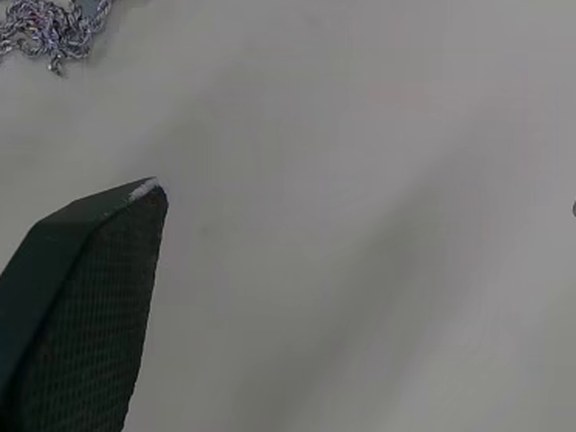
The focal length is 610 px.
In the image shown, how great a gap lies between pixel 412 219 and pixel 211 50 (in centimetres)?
7.0

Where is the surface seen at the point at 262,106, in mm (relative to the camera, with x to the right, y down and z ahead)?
(-7, -29, 159)

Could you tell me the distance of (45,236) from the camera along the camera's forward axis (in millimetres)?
74

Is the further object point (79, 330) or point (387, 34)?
point (387, 34)

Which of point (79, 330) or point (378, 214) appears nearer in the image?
point (79, 330)

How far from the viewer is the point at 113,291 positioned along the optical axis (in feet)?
0.265

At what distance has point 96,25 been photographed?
0.498ft

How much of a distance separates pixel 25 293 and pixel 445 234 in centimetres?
11.7

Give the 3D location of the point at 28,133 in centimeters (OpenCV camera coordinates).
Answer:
(-6.3, -2.0, 15.0)

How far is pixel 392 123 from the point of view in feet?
0.537

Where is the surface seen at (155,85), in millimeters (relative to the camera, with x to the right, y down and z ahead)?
(-34, -33, 155)

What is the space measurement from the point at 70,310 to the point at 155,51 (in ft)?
0.339

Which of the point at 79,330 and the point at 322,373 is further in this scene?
the point at 322,373

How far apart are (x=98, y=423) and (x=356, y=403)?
3.50 inches

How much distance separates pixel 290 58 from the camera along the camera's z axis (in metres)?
0.161

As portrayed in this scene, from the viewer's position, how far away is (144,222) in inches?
3.70

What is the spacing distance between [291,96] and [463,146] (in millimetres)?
50

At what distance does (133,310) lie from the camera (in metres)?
0.090

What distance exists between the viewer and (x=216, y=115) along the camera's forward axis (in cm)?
15.7

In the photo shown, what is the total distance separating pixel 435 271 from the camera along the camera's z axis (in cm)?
15.9

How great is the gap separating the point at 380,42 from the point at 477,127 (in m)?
0.037
